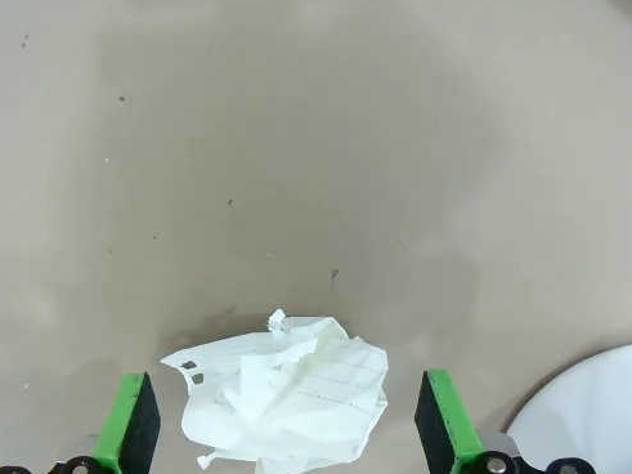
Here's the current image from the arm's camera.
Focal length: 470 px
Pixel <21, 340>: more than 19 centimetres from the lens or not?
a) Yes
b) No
b
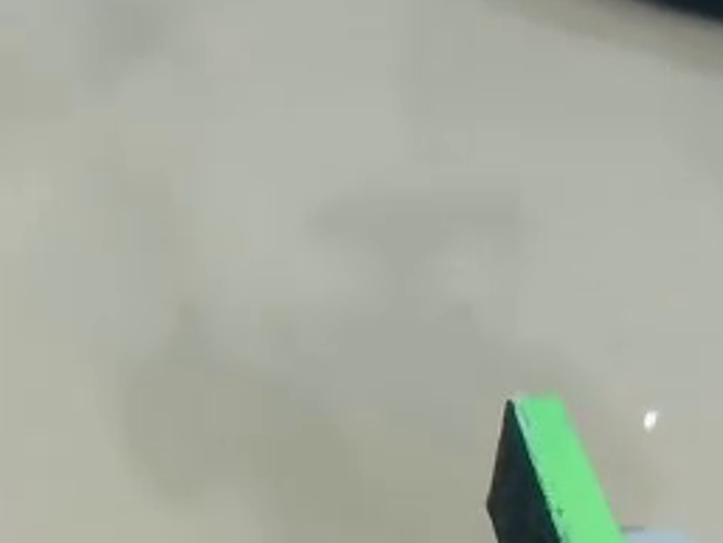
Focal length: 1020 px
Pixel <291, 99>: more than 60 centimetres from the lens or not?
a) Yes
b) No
b
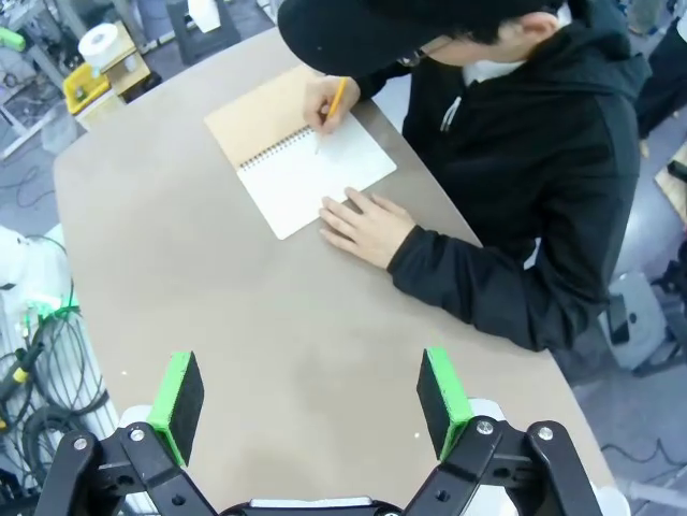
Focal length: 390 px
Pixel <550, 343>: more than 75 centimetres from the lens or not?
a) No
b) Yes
a
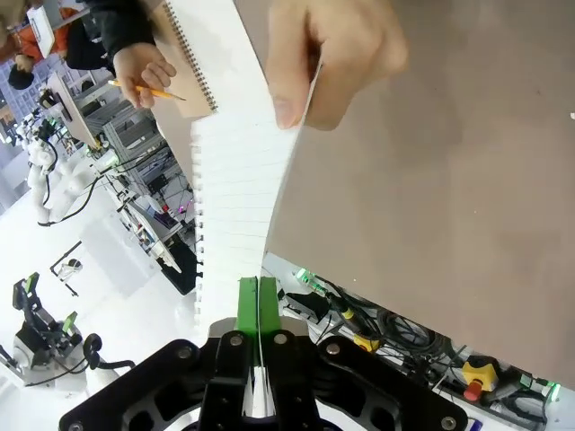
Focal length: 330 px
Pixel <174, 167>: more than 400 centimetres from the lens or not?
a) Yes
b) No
b
